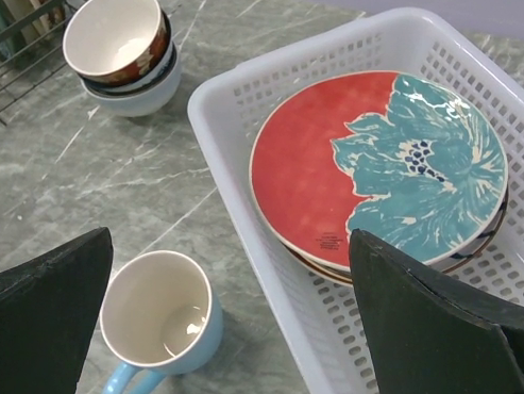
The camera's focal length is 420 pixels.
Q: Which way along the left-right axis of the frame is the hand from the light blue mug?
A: Right
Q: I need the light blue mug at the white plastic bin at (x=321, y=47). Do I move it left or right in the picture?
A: Right
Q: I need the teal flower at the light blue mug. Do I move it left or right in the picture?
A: Left
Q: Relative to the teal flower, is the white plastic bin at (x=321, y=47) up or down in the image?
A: Up
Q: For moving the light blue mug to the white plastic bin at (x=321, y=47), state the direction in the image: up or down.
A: Up
